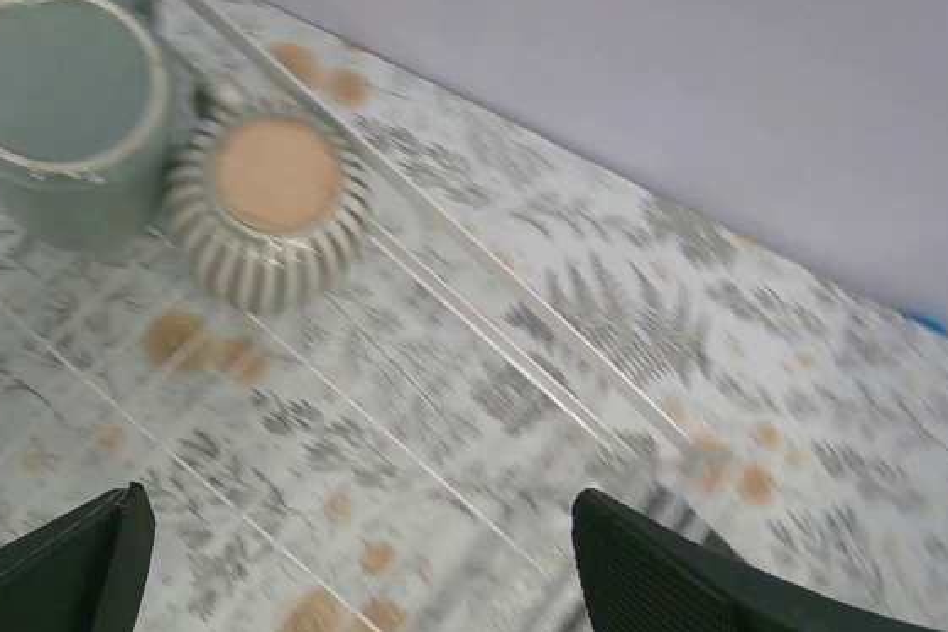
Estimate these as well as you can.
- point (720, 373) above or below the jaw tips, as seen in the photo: above
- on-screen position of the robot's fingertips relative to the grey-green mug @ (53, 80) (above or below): below
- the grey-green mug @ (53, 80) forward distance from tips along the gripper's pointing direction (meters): 0.227
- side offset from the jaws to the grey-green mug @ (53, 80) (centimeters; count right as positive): -13.5
